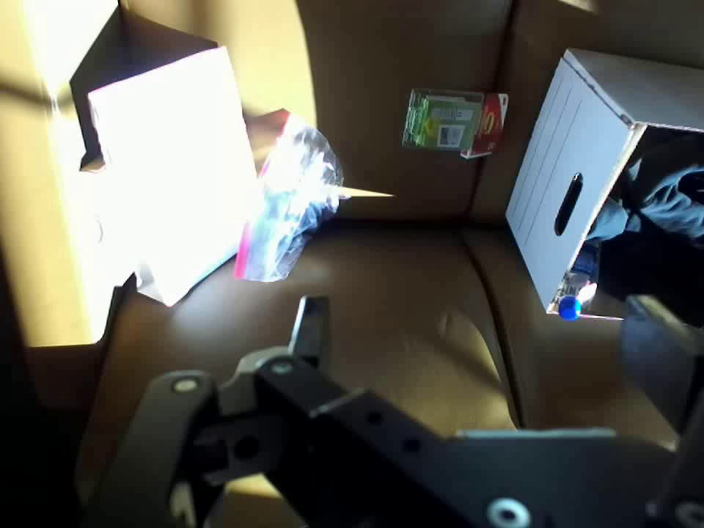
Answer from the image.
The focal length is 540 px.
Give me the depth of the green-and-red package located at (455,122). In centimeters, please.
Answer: About 89.9 cm.
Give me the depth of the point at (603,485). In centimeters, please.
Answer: About 8.4 cm.
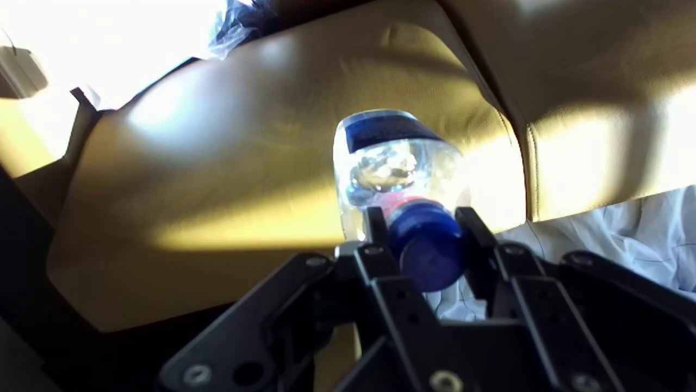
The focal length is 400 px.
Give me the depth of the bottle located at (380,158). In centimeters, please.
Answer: About 18.1 cm.
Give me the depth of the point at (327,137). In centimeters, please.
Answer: About 46.0 cm.
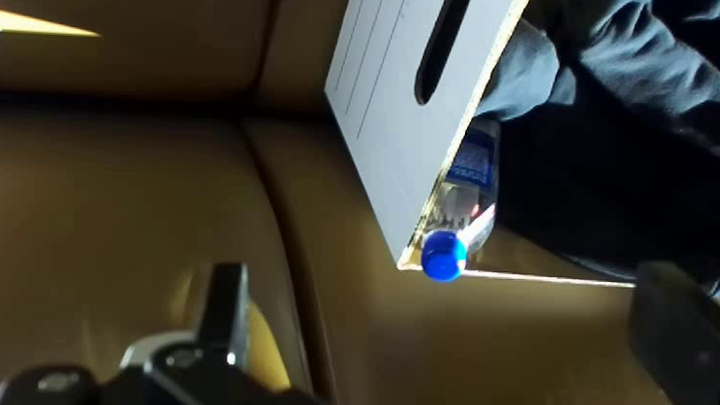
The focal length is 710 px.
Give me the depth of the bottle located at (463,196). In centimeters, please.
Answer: About 56.3 cm.
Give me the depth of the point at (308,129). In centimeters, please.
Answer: About 77.3 cm.
